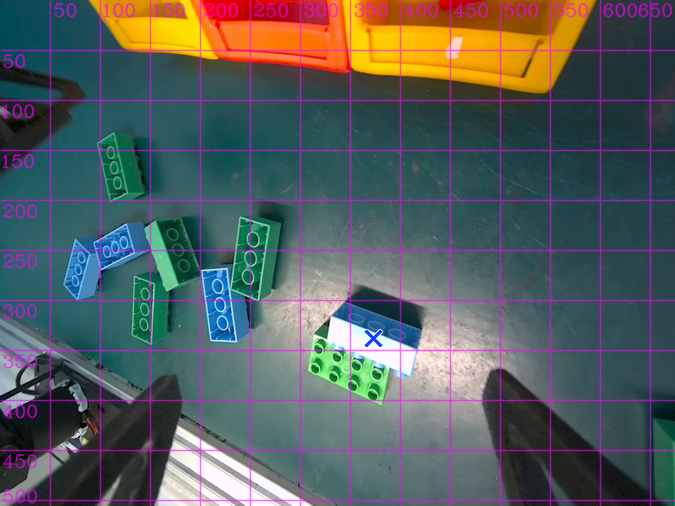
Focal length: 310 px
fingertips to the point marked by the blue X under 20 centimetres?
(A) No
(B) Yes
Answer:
(B) Yes
